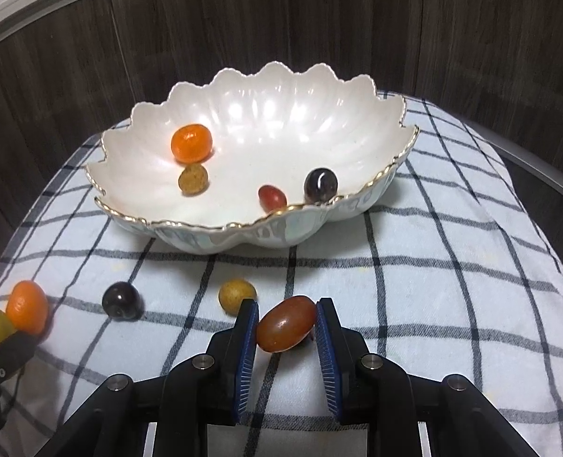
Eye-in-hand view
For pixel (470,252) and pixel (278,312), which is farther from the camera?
pixel (470,252)

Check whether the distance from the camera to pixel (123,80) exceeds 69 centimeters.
No.

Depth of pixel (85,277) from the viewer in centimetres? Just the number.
20.1

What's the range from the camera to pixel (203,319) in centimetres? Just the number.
17.4

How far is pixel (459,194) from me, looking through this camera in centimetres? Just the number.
23.0

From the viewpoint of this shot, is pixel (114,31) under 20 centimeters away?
No.

